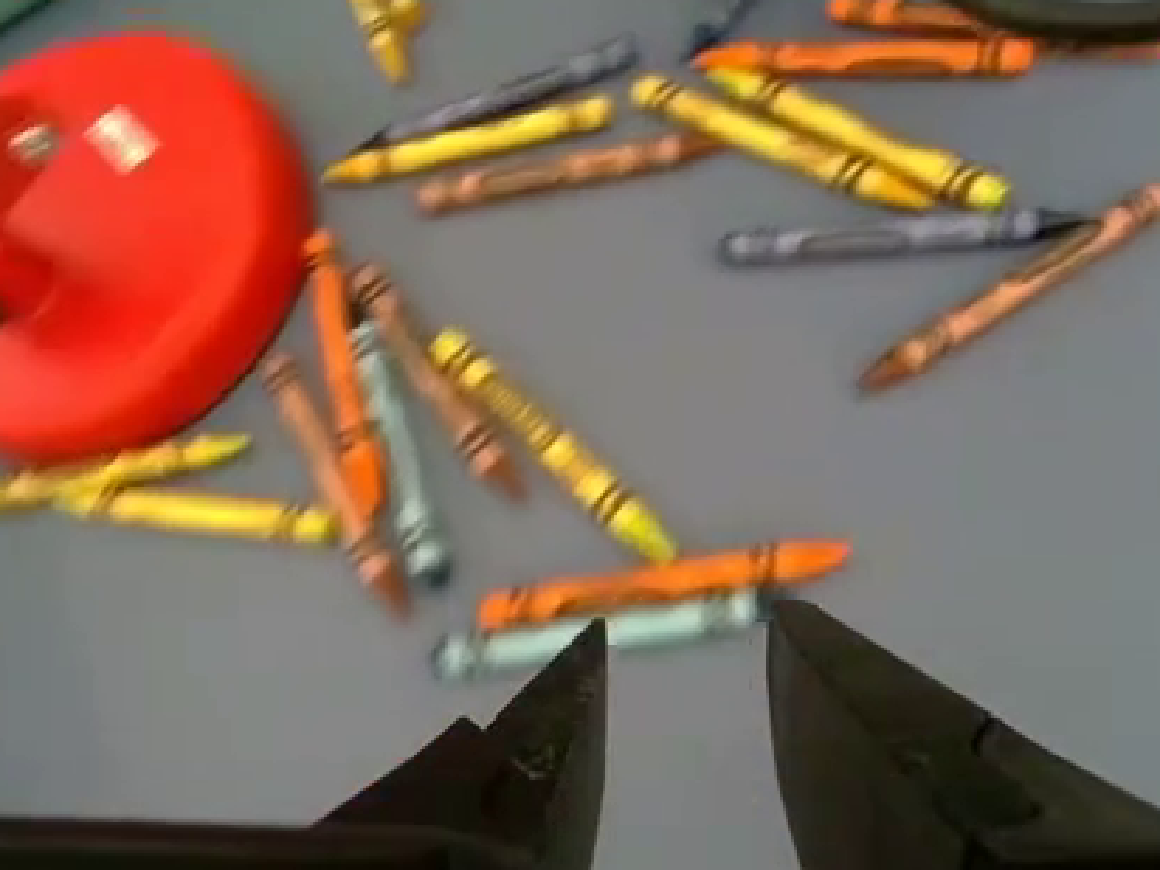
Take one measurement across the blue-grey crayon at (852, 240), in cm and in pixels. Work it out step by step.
Physical size ≈ 9.3 cm
Endpoints: (719, 252), (1089, 219)
Apparent size = sqrt((1089 - 719)^2 + (252 - 219)^2) = 371 px
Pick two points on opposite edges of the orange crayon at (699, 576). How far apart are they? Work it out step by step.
Physical size ≈ 9.2 cm
Endpoints: (480, 612), (849, 552)
Apparent size = sqrt((849 - 480)^2 + (612 - 552)^2) = 374 px
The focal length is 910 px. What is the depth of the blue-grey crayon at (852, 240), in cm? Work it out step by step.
Distance = focal length * physical size / apparent size = 910 * 9.3 / 371 = 22.8 cm
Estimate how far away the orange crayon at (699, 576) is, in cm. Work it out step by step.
Distance = focal length * physical size / apparent size = 910 * 9.2 / 374 = 22.4 cm
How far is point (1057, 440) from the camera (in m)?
0.218
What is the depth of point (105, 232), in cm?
26.9
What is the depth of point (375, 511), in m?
0.248
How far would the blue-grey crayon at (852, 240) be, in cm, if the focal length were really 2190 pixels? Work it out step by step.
Distance = focal length * physical size / apparent size = 2190 * 9.3 / 371 = 54.9 cm
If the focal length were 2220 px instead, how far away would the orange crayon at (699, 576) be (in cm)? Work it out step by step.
Distance = focal length * physical size / apparent size = 2220 * 9.2 / 374 = 54.6 cm
